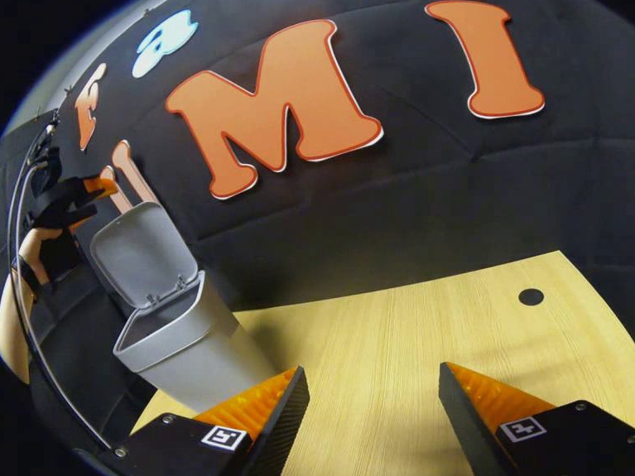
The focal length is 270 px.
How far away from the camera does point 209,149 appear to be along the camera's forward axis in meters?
0.478

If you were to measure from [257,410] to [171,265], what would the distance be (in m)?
0.500

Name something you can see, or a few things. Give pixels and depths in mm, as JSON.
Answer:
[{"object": "lid", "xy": [142, 253], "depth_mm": 478}, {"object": "bin", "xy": [185, 348], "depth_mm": 323}]

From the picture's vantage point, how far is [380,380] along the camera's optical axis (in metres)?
0.422

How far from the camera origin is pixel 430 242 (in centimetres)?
51.8

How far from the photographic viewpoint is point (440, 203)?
456 mm

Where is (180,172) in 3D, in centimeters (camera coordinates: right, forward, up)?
(-31.1, 52.4, 16.7)

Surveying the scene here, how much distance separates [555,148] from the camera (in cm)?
31.3

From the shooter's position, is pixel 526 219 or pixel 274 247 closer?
pixel 526 219

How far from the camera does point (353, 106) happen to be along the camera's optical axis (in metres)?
0.380

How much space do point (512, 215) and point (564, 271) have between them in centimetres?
21.0

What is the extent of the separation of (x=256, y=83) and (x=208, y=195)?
11.29 inches

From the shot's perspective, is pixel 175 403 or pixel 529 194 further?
pixel 175 403

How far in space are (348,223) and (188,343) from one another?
381mm

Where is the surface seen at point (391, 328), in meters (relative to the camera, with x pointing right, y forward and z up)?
(0.155, 0.528, -0.222)

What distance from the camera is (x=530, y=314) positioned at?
1.225 ft

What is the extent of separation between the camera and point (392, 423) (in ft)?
1.070
